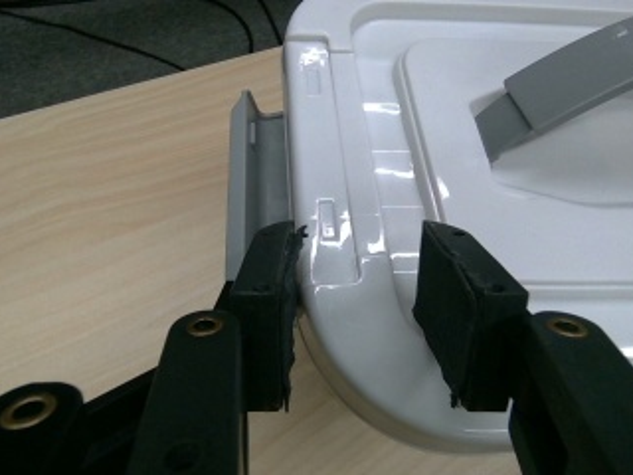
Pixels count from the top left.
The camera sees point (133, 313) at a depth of 23.3 centimeters.
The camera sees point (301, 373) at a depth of 22.4 centimeters.
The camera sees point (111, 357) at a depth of 22.1 centimeters.
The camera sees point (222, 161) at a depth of 28.7 centimeters.
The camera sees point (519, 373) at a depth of 7.2 centimeters.
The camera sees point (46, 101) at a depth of 111.4 centimeters.
